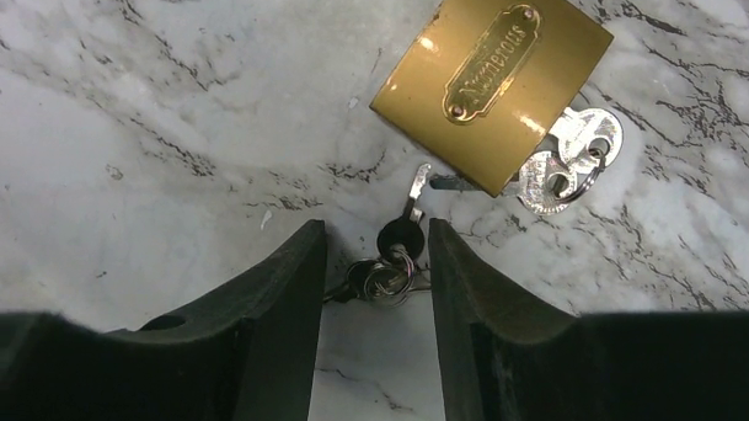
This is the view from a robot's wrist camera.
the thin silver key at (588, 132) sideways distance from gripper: right: 2.5 inches
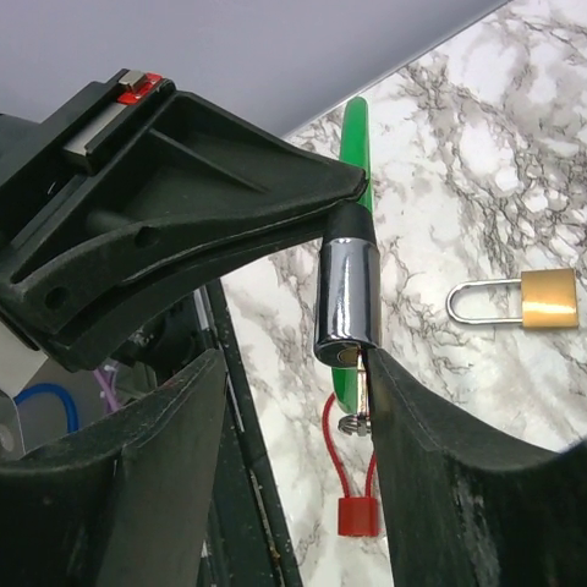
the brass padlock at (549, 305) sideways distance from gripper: right: 8.5 inches
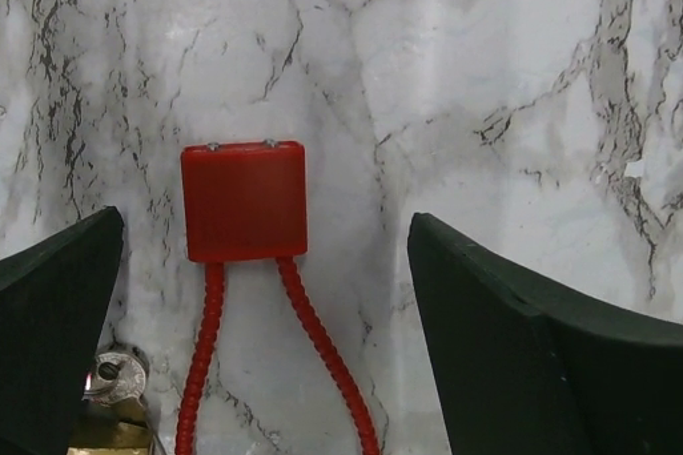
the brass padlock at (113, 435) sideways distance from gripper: left: 1.7 inches
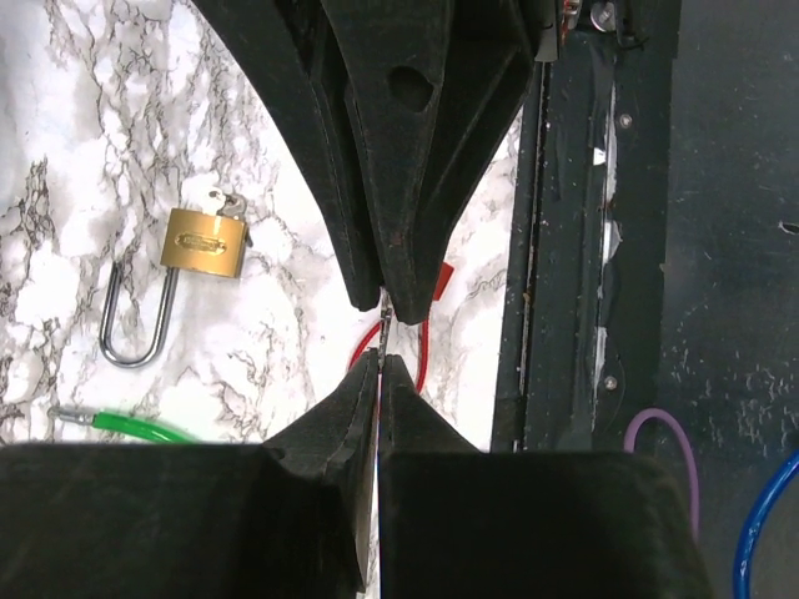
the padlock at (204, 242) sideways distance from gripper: left: 5.7 inches
